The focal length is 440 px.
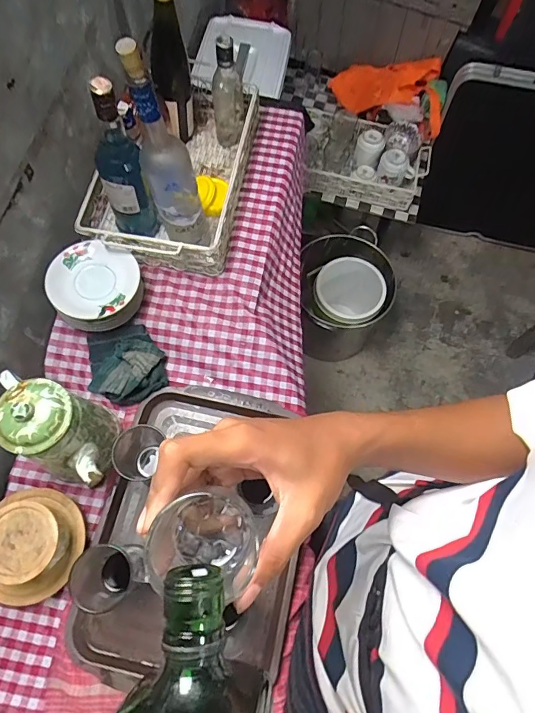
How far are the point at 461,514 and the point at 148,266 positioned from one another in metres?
0.665

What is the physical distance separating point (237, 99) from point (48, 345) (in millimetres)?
593

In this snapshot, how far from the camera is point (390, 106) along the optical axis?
52.22 inches

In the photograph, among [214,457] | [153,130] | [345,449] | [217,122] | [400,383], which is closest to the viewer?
[214,457]

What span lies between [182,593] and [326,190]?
128.9 centimetres

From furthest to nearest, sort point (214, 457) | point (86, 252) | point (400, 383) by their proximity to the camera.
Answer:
1. point (400, 383)
2. point (86, 252)
3. point (214, 457)

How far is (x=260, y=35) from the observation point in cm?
120.8

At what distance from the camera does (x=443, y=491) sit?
15.26 inches

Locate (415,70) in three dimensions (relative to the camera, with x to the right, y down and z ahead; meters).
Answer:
(0.451, -0.876, 1.339)

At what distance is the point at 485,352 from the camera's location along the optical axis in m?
1.618

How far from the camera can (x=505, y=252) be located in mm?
1804

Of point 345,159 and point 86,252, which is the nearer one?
point 86,252

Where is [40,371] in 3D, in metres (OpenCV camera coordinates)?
(-0.395, 0.027, 0.760)

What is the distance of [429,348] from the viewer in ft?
5.319

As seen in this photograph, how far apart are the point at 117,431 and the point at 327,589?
0.411 metres

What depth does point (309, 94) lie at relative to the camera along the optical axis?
4.774 feet

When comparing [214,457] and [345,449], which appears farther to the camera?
[345,449]

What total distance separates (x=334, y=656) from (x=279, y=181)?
80.2 cm

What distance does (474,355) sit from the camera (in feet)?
5.290

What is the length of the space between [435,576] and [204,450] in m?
0.172

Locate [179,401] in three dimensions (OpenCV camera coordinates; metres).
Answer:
(-0.151, 0.077, 0.753)

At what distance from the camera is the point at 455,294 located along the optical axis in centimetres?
173.5
